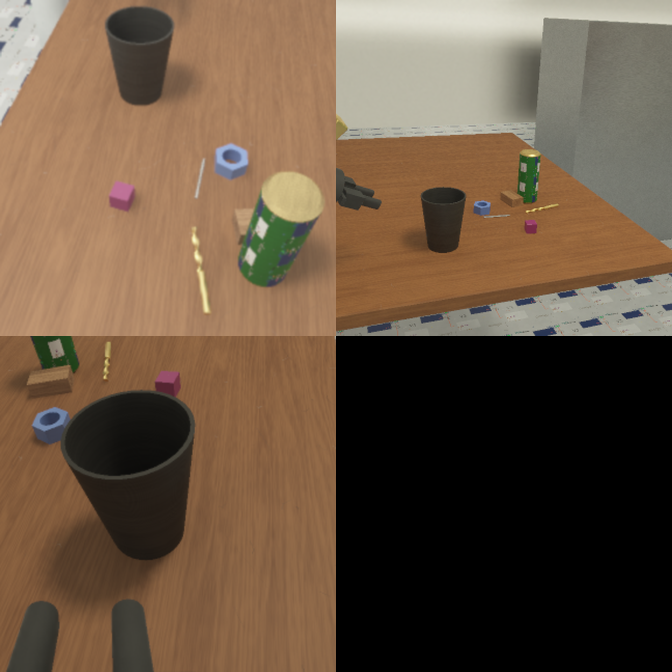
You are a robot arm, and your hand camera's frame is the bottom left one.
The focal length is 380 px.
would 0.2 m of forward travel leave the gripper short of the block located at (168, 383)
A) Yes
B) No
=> A
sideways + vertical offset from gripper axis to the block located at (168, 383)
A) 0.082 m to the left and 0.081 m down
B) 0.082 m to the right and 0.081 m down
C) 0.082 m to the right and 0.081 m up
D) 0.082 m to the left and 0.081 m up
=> C
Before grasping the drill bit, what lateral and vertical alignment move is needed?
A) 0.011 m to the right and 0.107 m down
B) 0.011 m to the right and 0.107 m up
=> B
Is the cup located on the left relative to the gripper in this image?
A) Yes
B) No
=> B
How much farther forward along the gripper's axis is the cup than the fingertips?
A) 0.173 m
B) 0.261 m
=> A
